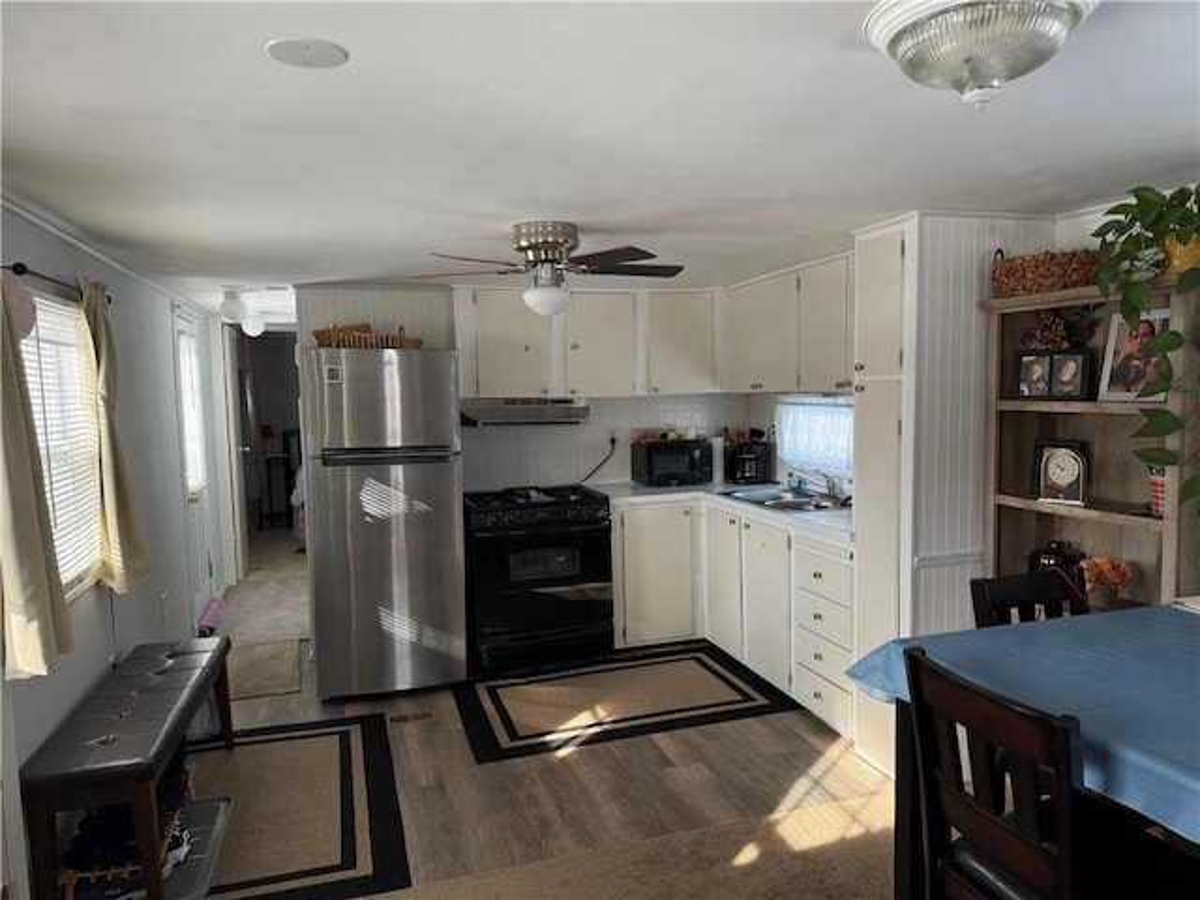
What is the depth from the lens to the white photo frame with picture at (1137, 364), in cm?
262.3
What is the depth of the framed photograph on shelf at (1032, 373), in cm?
291.0
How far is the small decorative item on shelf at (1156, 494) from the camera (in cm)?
251.0
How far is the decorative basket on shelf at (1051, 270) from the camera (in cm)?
276.2
